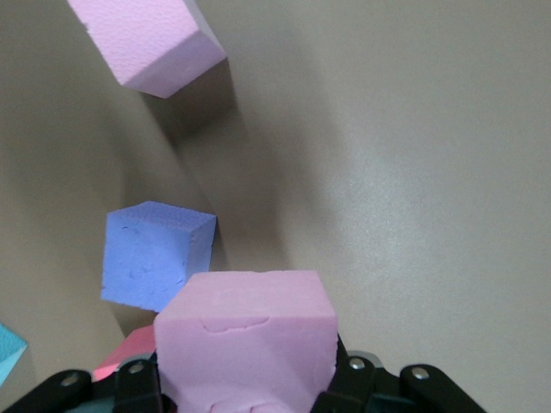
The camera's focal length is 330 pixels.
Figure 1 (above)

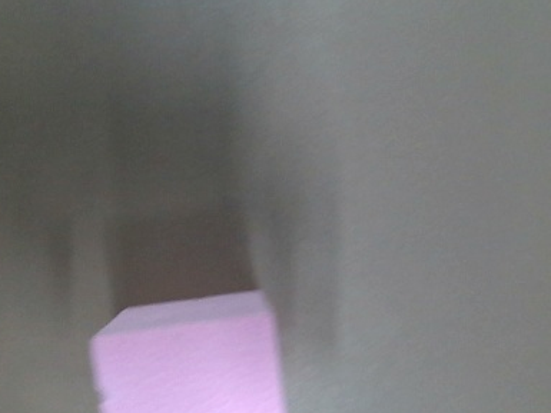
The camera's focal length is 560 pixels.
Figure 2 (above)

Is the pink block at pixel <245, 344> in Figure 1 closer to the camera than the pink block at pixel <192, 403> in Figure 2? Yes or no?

yes

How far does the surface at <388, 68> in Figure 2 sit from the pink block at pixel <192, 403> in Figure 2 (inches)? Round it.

6 in

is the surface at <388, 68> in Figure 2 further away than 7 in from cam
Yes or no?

yes

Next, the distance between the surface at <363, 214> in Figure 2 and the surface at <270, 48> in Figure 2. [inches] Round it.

3 in

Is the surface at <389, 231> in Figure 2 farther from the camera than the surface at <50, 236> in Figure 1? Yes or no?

no

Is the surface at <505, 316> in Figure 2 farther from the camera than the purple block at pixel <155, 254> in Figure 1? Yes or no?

yes

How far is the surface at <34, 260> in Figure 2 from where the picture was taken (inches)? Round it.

9 in

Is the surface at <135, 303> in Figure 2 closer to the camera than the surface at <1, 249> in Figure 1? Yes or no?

yes

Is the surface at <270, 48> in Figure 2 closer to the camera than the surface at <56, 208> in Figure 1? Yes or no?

yes

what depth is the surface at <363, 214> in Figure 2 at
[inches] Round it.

10 in

